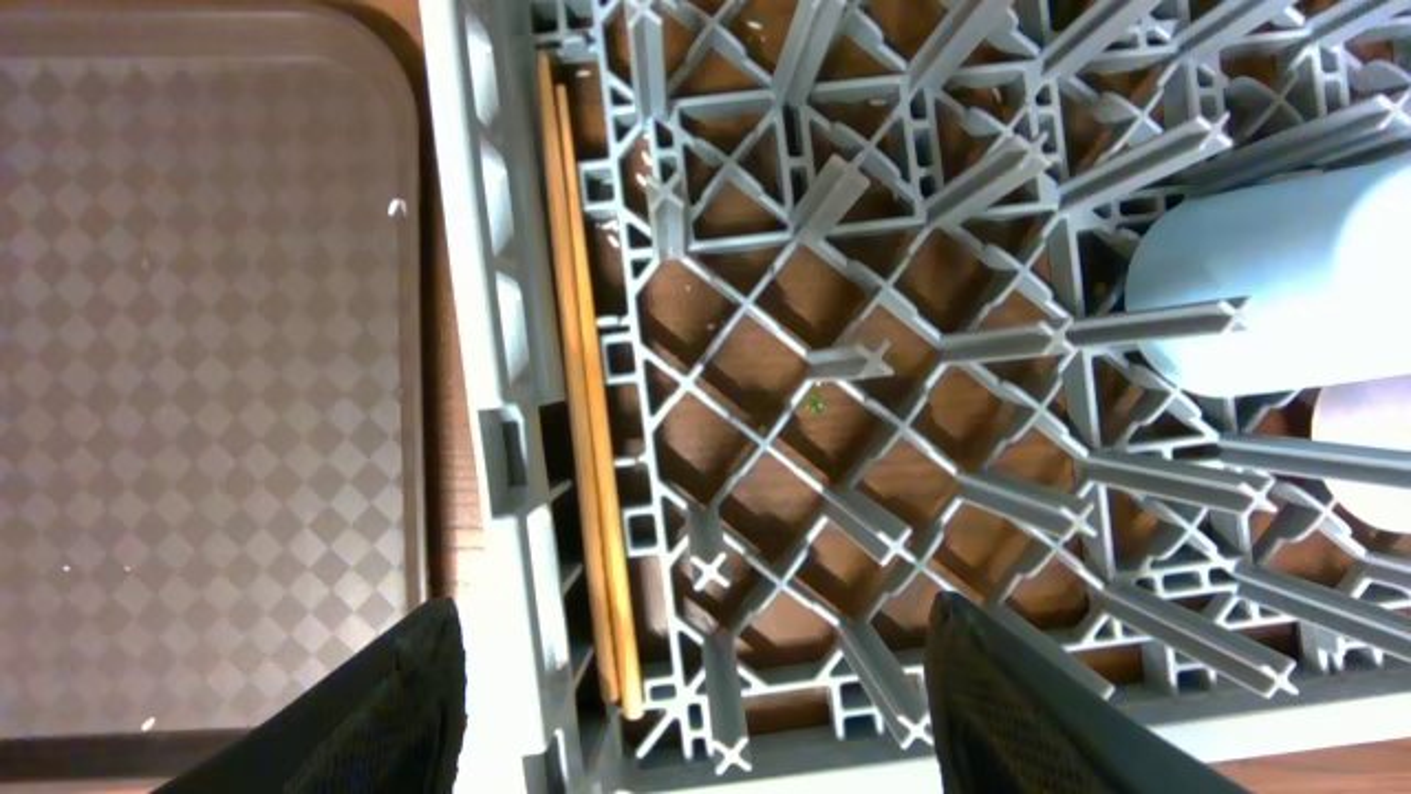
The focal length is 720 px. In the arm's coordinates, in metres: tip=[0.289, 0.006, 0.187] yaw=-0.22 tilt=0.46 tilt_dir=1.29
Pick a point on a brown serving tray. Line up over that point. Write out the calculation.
Brown serving tray: pixel (212, 563)
Spot straight below the gripper: (686, 497)
Gap right in the picture ≈ -0.189 m
Gap up in the picture ≈ -0.028 m
Picture right, in the arm's axes = (cos(yaw), sin(yaw)) = (cos(-0.22), sin(-0.22)) = (0.976, -0.218)
Picture up, in the arm's axes = (-sin(yaw), cos(yaw)) = (0.218, 0.976)
Move = gap right * picture right + gap up * picture up = -0.189 * (0.976, -0.218) + (-0.028) * (0.218, 0.976) = (-0.191, 0.014) m
Target = tip + move = (0.289, 0.006) + (-0.191, 0.014) = (0.098, 0.020) m
Distance to move = sqrt((-0.191)^2 + 0.014^2) = 0.192 m
Lined up already (within 0.02 m)? 0.192 >= 0.02, so no
